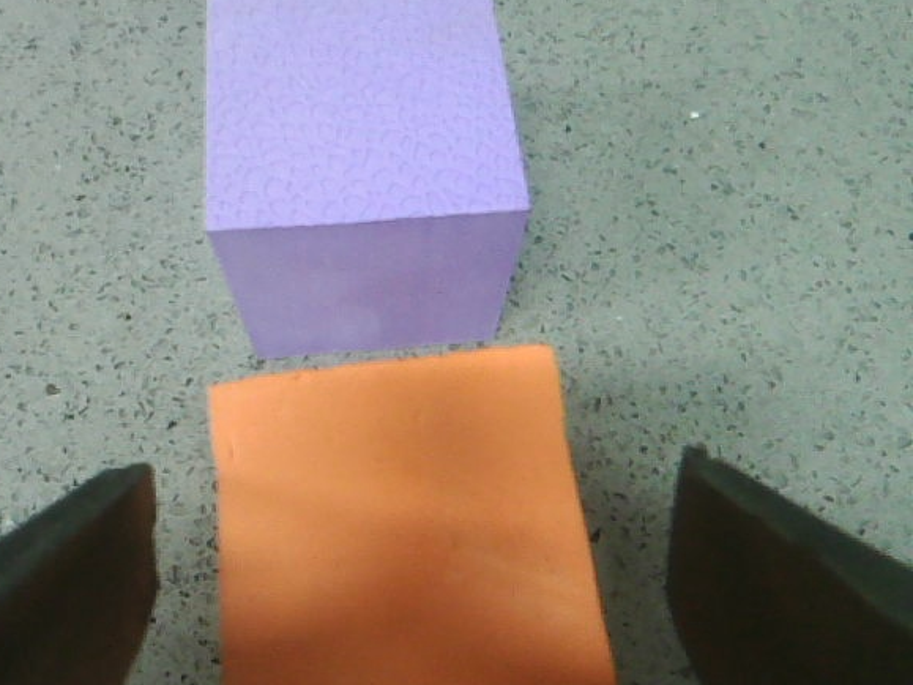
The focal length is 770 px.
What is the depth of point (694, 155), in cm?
22.2
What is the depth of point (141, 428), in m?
0.186
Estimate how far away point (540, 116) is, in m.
0.227
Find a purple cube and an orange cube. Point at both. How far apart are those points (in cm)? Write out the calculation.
Purple cube: at (361, 166), depth ≈ 14.6 cm
Orange cube: at (409, 542), depth ≈ 11.7 cm
Gap in the image plane ≈ 6.4 cm
Depth gap = 14.6 - 11.7 = 2.9 cm
Total distance = √(gap in the image plane² + depth gap²) = √(6.4² + 2.9²) = 7.0 cm
